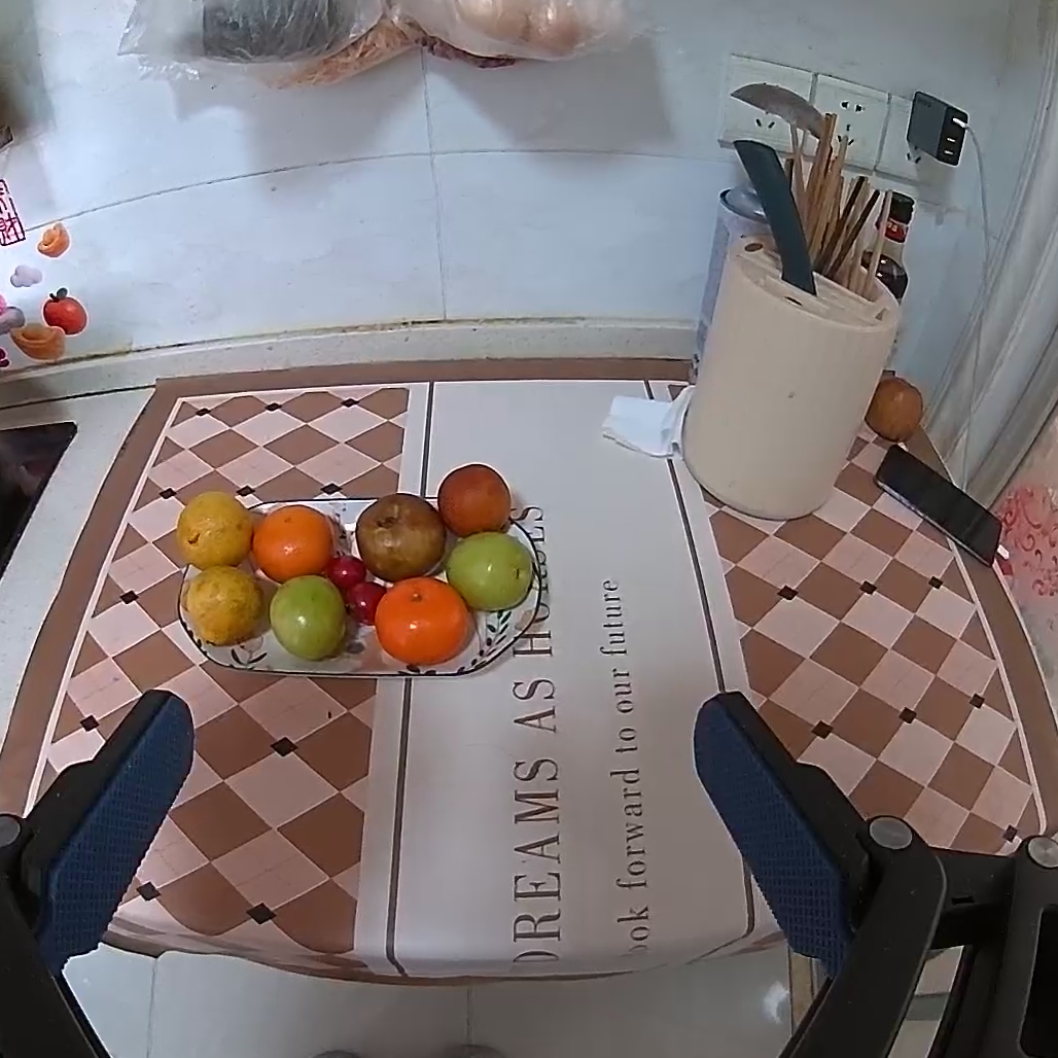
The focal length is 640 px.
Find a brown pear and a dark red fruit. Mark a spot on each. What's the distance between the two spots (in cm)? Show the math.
Brown pear: pixel (400, 537), depth ≈ 44.2 cm
Dark red fruit: pixel (474, 499), depth ≈ 44.7 cm
Gap across the image ≈ 5.8 cm
Depth gap = 44.7 − 44.2 = 0.5 cm
Straight-line distance = √(gap across the image² + depth gap²) = √(5.8² + 0.5²) = 5.8 cm
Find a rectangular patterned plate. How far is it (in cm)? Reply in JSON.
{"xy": [508, 633], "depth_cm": 43.3}
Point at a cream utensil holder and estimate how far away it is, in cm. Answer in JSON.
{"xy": [786, 396], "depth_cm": 41.6}
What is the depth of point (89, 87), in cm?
42.3
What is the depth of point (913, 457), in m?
0.524
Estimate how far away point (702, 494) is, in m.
0.527
